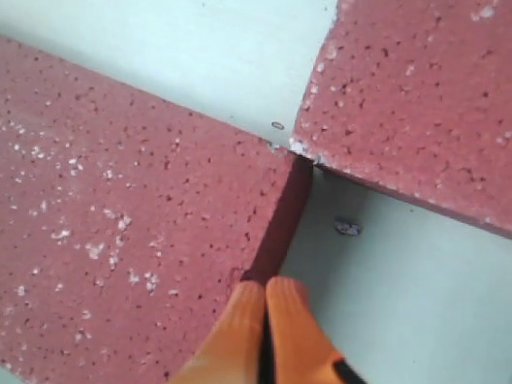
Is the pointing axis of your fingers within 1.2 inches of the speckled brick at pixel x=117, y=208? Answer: Nope
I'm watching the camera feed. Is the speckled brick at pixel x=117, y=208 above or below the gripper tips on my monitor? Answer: Above
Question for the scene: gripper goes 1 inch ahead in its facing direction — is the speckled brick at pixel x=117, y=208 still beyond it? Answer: Yep
